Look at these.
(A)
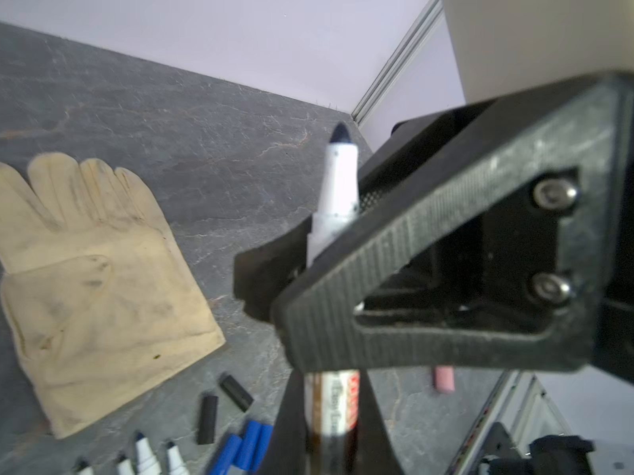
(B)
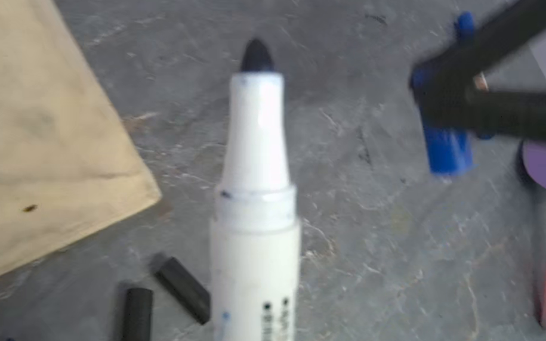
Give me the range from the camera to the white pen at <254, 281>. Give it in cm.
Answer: 5.5
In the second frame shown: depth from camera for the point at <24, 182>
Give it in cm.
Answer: 17.7
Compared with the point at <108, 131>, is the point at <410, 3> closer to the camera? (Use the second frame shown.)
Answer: No.
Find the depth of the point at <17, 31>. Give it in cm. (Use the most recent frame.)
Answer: 20.4
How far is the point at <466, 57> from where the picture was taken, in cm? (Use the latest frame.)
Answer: 12.9
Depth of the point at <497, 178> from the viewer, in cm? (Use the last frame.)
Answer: 39.4
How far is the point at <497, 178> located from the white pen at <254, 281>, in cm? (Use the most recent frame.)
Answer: 39.8
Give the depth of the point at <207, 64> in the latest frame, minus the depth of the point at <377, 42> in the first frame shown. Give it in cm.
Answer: -38.5
